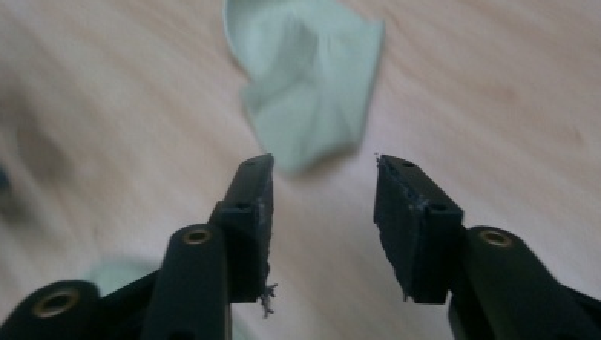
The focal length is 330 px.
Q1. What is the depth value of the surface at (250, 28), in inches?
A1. 8.8 inches

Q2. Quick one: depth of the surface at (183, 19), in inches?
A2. 9.1 inches

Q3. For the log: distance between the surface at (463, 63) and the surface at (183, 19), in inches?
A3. 7.5 inches

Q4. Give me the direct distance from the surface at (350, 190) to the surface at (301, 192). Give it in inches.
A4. 1.1 inches

